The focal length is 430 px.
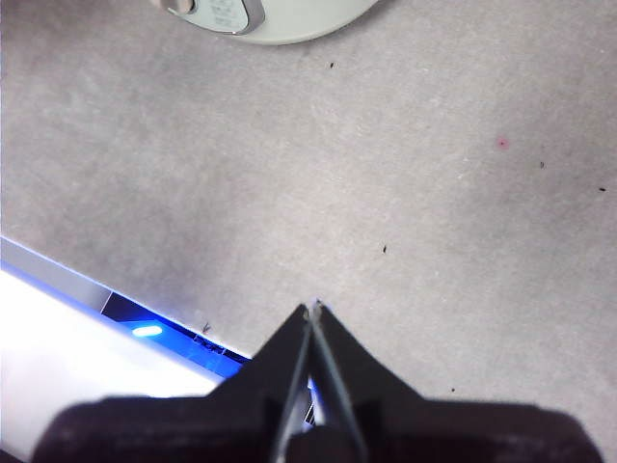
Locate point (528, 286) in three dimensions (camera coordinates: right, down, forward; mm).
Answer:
(176, 47, 361)

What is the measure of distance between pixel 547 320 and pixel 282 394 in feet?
1.128

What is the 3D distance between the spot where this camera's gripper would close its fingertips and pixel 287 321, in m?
0.021

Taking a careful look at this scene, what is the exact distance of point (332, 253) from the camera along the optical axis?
1.212 ft

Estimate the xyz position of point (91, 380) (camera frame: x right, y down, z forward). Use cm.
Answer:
(-18.6, 12.5, 36.2)

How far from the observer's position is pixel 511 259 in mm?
363

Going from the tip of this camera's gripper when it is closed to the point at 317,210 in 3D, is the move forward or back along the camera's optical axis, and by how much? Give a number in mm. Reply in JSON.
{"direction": "forward", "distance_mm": 239}

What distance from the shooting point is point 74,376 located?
1.188ft

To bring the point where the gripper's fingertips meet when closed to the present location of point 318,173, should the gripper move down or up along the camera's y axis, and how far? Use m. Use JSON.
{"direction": "up", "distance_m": 0.075}

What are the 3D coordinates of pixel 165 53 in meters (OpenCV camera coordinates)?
(-0.133, -0.156, 0.387)

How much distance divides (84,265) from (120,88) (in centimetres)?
15.8

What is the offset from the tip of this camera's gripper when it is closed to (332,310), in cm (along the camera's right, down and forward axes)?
(1.4, 4.1, 23.2)

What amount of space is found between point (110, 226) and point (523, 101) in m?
0.370

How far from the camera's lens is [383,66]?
1.246 ft

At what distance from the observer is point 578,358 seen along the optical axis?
356 mm

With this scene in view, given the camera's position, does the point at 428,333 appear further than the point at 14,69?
No

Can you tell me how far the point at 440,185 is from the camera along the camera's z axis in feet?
1.215

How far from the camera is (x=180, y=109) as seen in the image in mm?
382

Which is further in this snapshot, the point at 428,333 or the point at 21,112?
the point at 21,112

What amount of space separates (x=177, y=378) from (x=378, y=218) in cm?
21.4

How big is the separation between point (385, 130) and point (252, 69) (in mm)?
128

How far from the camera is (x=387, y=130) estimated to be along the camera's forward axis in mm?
375

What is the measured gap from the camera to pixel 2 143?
0.384 metres

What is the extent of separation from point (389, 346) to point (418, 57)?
24.9 cm
